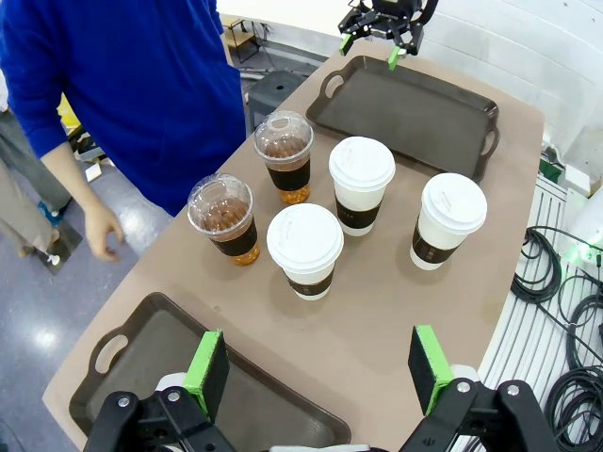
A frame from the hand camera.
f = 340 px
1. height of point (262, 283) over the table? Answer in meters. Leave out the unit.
0.000
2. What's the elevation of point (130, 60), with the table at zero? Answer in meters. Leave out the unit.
0.251
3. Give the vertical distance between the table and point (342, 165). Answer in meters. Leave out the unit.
0.169
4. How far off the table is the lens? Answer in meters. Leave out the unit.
0.515
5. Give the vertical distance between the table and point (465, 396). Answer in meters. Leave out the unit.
0.411
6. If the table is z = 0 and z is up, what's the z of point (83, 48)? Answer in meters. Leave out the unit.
0.316
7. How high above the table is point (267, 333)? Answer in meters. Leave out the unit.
0.000
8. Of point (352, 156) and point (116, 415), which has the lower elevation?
point (352, 156)
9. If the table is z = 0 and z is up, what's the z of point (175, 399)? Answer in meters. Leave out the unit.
0.412
